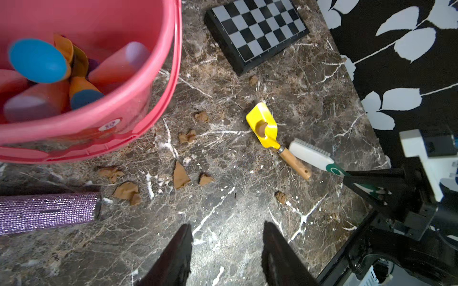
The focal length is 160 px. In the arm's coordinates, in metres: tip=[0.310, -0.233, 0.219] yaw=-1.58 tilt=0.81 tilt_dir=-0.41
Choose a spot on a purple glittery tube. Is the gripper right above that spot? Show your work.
Purple glittery tube: at (47, 213)
Spot straight below the gripper: (180, 200)
Gap right in the image ≈ -0.155 m
Gap up in the image ≈ -0.006 m
Image right, in the arm's axes = (cos(yaw), sin(yaw)) = (cos(-1.58), sin(-1.58)) = (-0.009, -1.000)
Image up, in the arm's axes = (-sin(yaw), cos(yaw)) = (1.000, -0.009)
Move = gap right × image right + gap up × image up = -0.155 × (-0.009, -1.000) + (-0.006) × (1.000, -0.009) = (-0.005, 0.155) m
New position = tip + move = (0.310, -0.233) + (-0.005, 0.155) = (0.305, -0.078) m
Distance to move = √((-0.005)² + 0.155²) = 0.155 m
Lined up (within 0.02 m)? 0.155 ≥ 0.02, so no
